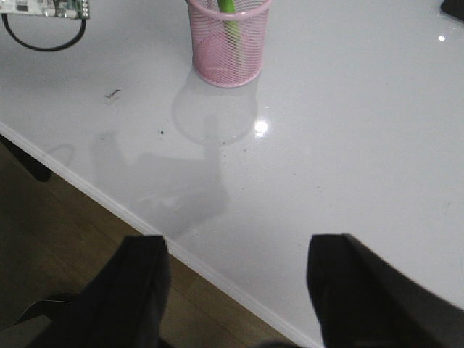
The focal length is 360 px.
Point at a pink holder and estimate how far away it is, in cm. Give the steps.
Position in the image: (228, 40)
Edge pixels: (192, 43), (263, 43)
Size in pixels = 263 − 192 = 71 px
True size ≈ 7.2 cm
Depth = focal length × true size / size in pixels = 360 × 7.2 / 71 = 36.5 cm
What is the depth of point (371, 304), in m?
0.08
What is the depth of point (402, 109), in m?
0.39
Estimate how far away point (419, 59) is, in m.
0.42
